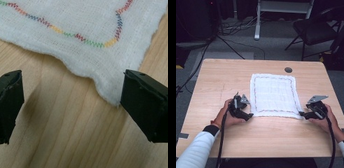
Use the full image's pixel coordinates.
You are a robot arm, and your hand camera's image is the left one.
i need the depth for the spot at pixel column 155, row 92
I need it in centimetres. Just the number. 7.5
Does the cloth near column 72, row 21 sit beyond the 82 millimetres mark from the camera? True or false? true
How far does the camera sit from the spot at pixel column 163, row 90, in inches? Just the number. 3.0
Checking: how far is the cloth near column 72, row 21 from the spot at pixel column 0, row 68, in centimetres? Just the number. 7.1
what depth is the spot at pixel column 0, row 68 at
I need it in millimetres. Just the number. 110
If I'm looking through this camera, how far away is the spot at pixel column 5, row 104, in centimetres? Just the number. 6.7
